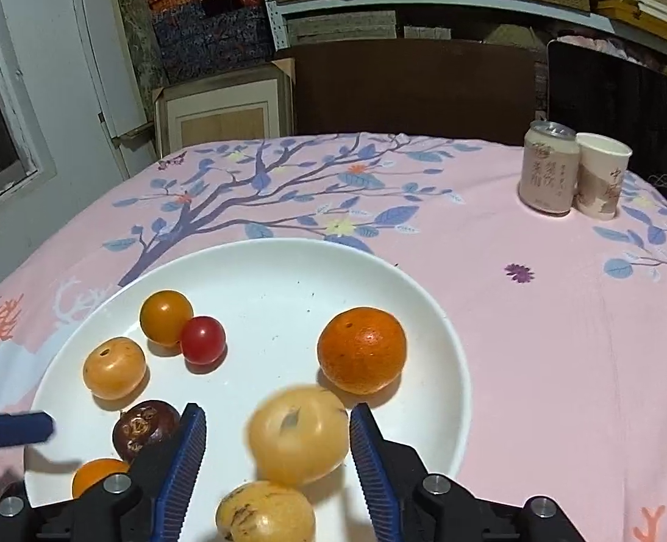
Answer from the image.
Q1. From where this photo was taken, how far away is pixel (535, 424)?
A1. 17.9 cm

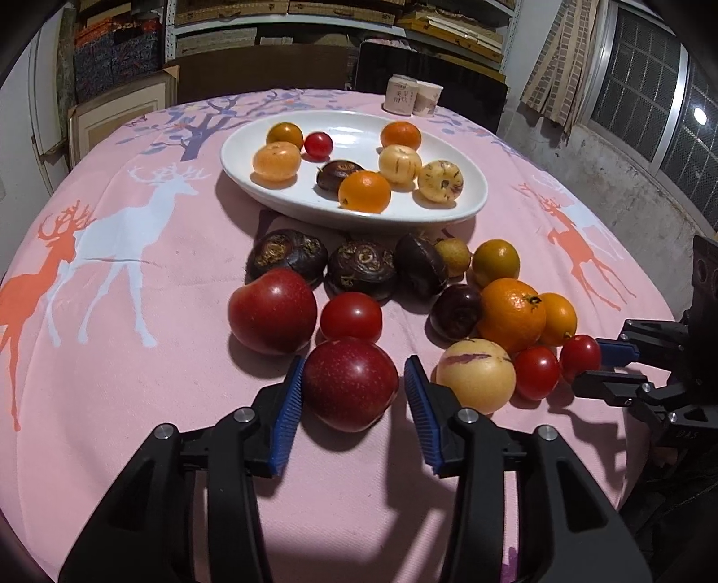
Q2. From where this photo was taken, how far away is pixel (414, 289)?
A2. 15.6 cm

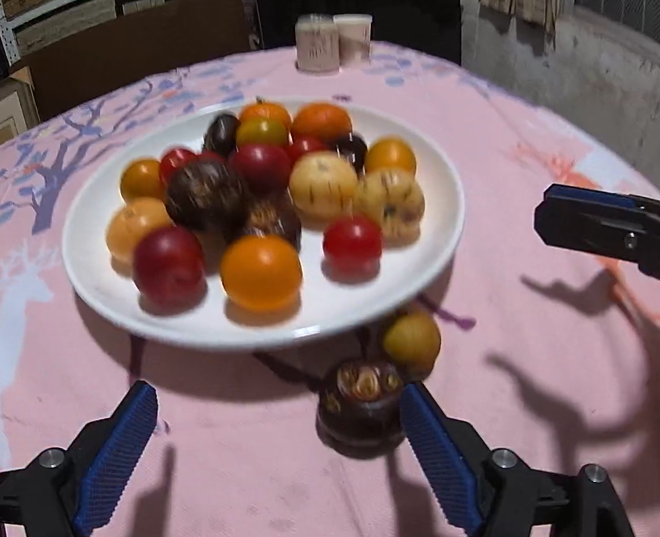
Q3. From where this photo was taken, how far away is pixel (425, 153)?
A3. 24.4 cm

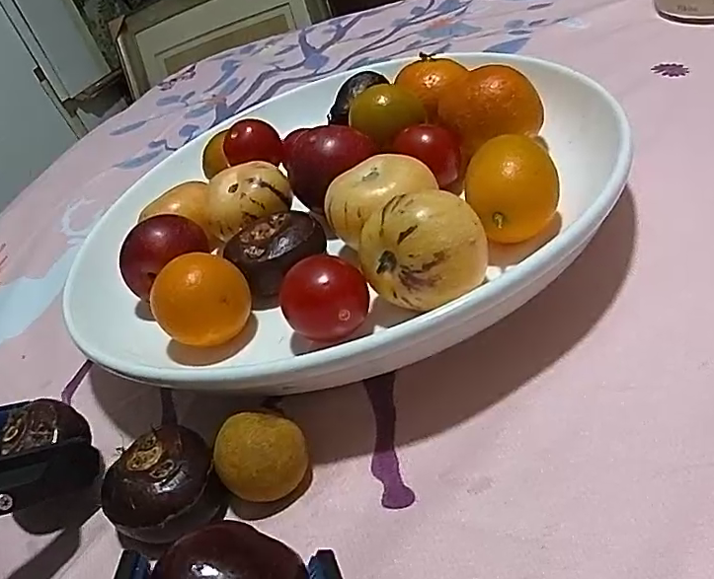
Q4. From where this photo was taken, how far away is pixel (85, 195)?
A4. 44.5 cm

